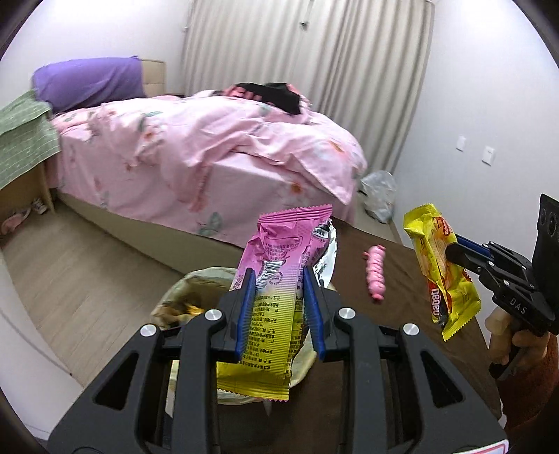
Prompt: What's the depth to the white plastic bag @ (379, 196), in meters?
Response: 1.766 m

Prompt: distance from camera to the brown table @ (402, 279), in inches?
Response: 16.8 in

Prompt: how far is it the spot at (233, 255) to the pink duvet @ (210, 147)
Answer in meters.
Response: 0.365 m

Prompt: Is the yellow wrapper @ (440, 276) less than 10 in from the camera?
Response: yes

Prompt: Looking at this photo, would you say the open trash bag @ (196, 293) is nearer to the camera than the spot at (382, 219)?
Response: yes

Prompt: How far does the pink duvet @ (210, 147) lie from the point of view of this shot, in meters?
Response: 0.556 m

